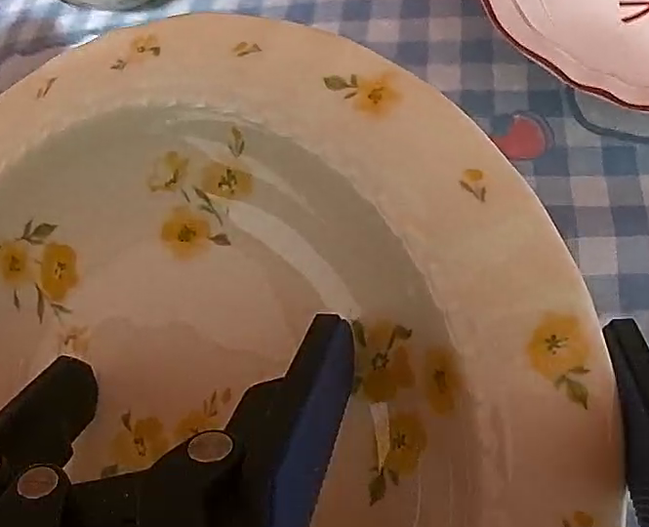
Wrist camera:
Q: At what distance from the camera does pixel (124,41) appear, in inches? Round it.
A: 6
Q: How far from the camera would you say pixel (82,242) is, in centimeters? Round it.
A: 16
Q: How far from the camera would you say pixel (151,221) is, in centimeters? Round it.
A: 15
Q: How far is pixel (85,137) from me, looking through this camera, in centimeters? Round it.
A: 14
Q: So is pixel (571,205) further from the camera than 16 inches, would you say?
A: no
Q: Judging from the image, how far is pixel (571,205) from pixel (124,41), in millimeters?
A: 172
